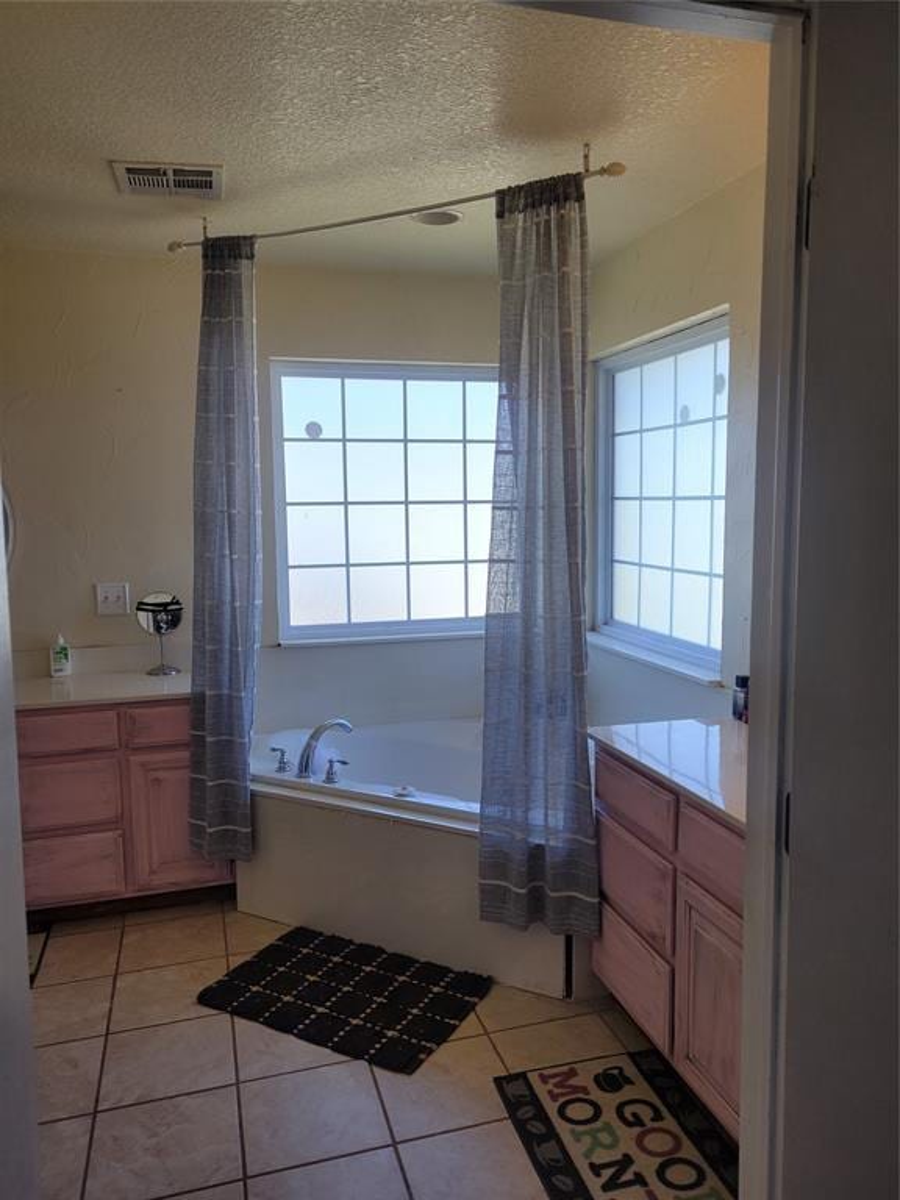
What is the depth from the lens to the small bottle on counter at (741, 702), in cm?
228.9
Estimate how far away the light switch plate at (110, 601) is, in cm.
328.9
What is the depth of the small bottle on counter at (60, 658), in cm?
318.4
